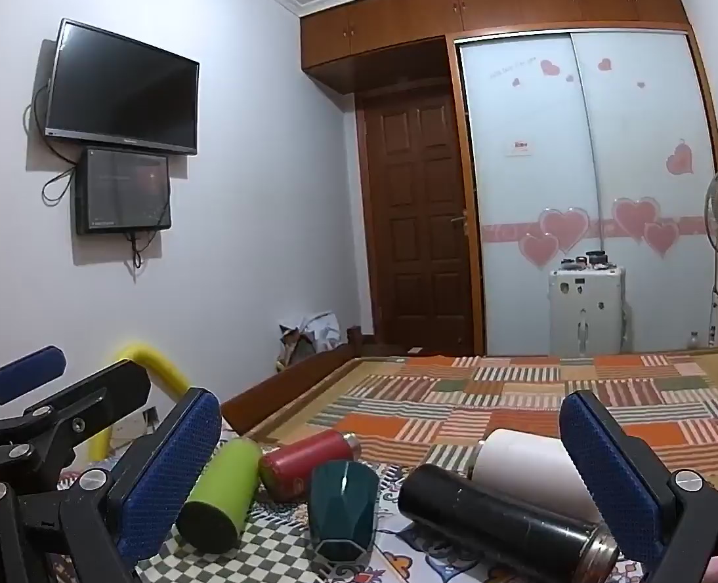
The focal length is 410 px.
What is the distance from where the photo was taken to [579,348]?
1710mm

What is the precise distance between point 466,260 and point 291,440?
7.174 feet

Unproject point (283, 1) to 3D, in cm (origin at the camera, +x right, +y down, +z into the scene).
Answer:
(-54.1, -192.4, 217.7)

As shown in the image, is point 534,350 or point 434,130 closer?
point 534,350

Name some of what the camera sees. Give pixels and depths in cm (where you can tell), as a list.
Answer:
- black flask (505, 523): 27.1 cm
- green cup (220, 494): 35.3 cm
- white cup (525, 464): 32.9 cm
- dark teal faceted cup (342, 507): 32.8 cm
- red cup (305, 461)

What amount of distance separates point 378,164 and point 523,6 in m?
1.63

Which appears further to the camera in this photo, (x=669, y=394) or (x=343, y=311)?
(x=343, y=311)

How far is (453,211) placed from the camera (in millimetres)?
2848

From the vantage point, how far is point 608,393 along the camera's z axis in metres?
0.97

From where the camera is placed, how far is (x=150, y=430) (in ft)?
4.49

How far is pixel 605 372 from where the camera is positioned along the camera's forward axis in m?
1.13

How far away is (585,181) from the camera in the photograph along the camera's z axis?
6.295ft

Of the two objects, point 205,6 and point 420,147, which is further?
point 420,147

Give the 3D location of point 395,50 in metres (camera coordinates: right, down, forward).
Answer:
(0.210, -1.542, 2.264)

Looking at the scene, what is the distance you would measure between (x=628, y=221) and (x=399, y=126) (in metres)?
1.83

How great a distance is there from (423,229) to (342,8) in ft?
5.71

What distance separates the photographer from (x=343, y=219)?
119.41 inches

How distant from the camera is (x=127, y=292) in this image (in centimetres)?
134.4
